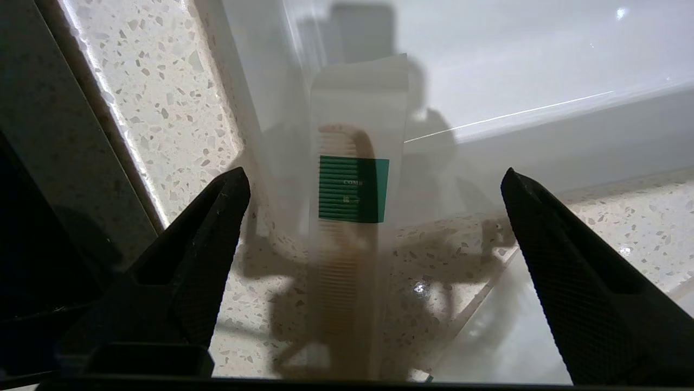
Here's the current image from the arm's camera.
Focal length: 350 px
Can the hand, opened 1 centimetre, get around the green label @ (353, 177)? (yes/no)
No
